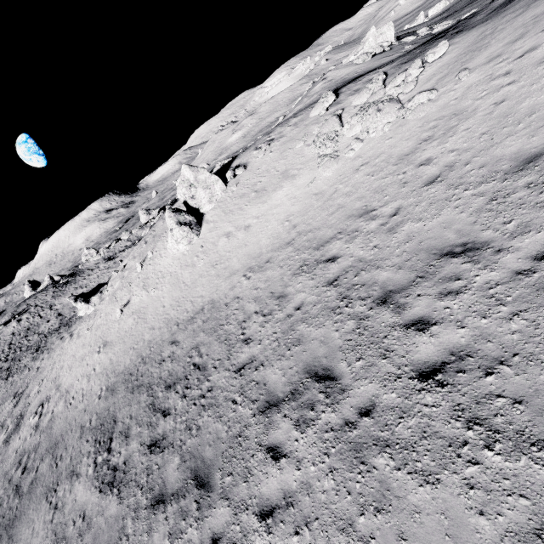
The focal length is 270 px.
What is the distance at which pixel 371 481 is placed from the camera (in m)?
4.39

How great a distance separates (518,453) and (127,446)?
11.7 meters

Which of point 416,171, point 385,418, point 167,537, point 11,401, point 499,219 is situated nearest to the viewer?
point 385,418

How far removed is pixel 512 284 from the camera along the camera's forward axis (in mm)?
4797

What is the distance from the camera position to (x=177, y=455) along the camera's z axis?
8.24 m

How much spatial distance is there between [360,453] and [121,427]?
10.8m

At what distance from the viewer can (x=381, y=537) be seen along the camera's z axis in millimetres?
3854

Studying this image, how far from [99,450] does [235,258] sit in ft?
33.6

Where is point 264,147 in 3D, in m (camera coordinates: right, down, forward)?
(-0.51, -8.77, 19.16)

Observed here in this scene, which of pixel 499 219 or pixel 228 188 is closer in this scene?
pixel 499 219

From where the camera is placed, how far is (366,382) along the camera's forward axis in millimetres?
5598

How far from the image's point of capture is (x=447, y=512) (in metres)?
3.54

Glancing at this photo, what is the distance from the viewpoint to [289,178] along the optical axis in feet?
51.5

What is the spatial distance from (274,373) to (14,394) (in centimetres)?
3095

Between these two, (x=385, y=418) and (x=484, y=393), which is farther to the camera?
(x=385, y=418)

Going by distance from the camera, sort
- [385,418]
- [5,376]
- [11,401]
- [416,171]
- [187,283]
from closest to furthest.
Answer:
1. [385,418]
2. [416,171]
3. [187,283]
4. [11,401]
5. [5,376]

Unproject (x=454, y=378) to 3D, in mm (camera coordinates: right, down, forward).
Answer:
(3027, 1771, 4516)

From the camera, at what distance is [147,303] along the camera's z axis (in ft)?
61.0

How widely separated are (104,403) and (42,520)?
14.5ft

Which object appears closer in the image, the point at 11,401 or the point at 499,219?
the point at 499,219

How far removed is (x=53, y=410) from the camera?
54.8ft

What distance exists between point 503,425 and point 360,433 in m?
2.20

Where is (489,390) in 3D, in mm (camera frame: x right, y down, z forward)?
(3253, 1776, 4074)
